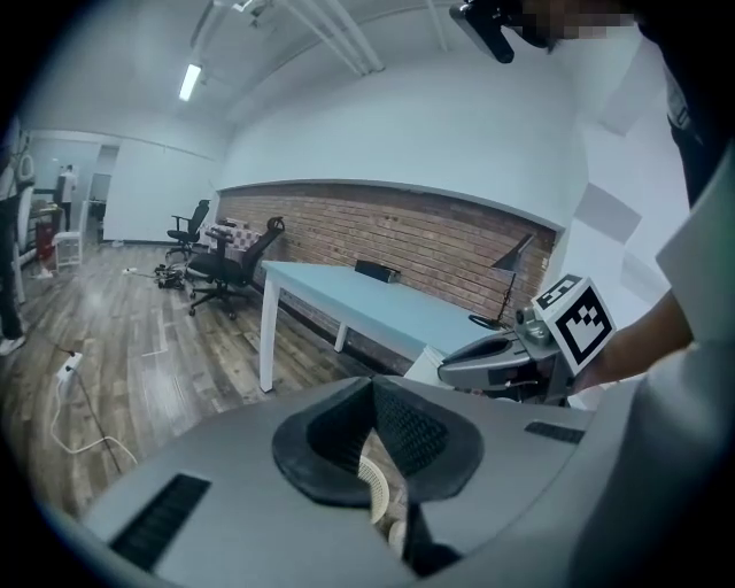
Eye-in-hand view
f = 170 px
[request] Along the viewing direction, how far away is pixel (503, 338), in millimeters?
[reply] 186 mm.
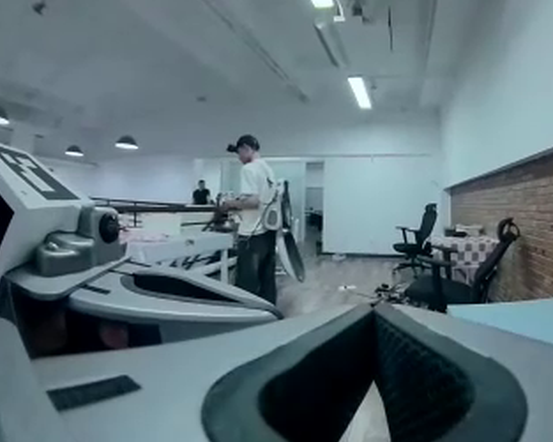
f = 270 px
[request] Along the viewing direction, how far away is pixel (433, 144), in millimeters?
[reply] 4575 mm.
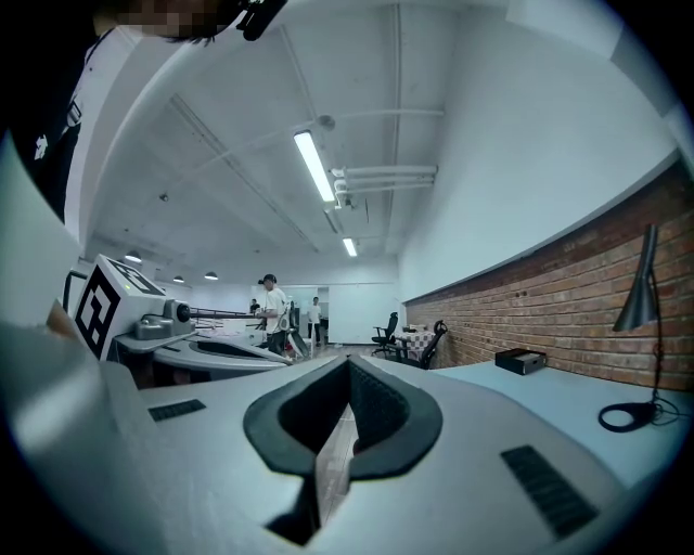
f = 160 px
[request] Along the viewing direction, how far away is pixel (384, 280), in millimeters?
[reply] 5661 mm.
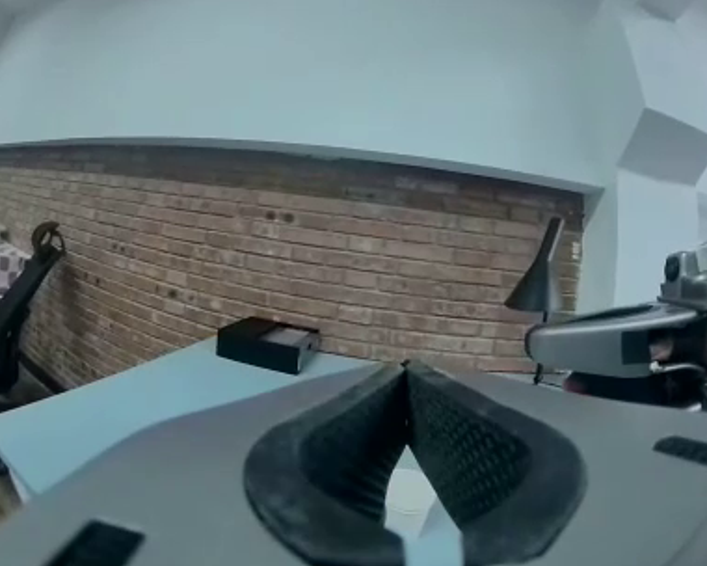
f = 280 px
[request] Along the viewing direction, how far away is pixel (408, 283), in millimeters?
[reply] 936 mm.
